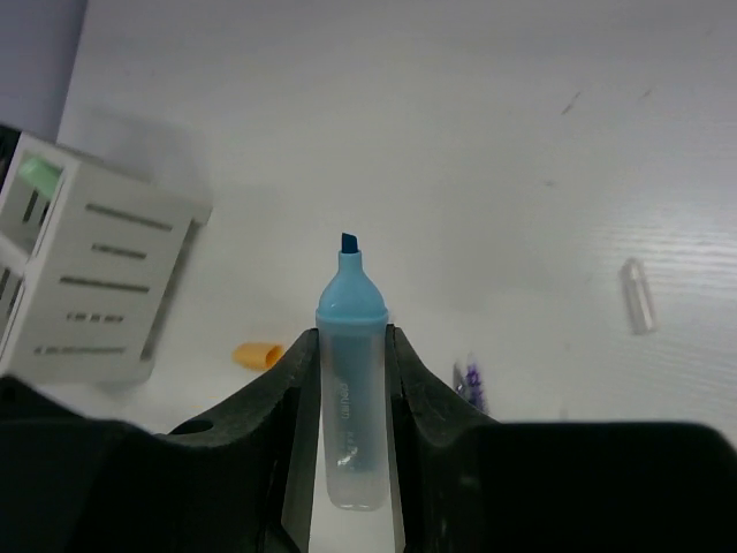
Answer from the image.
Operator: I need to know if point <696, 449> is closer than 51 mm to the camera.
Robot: Yes.
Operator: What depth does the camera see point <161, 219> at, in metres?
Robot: About 0.407 m.
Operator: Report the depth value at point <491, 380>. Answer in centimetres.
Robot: About 30.2 cm.
